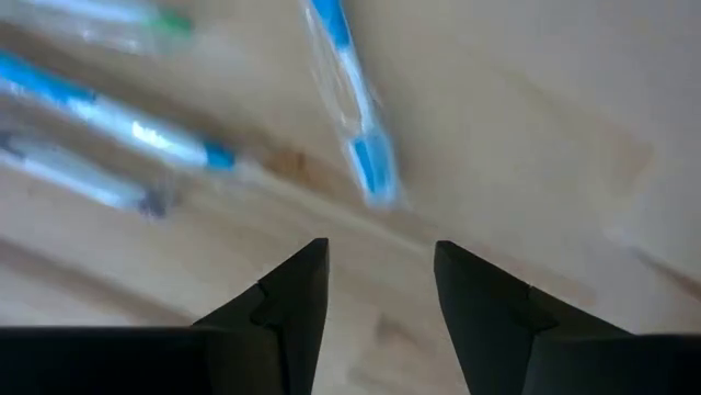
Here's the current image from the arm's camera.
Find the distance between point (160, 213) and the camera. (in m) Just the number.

0.173

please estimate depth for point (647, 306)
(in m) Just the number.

0.185

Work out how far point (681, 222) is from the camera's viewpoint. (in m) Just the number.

0.173

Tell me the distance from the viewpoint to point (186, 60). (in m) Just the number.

0.155

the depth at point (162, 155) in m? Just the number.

0.166

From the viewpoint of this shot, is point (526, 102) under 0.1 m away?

No.

